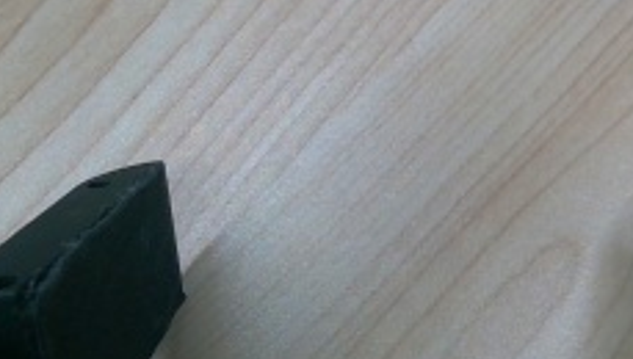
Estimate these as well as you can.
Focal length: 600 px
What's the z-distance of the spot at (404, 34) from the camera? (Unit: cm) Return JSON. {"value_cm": 12.2}
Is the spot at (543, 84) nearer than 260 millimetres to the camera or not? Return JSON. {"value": true}
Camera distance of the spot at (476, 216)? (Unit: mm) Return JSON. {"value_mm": 104}
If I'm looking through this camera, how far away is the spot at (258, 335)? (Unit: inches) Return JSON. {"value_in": 3.9}
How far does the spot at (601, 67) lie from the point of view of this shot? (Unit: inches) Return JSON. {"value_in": 4.5}
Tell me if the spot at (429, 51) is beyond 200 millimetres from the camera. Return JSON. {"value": false}
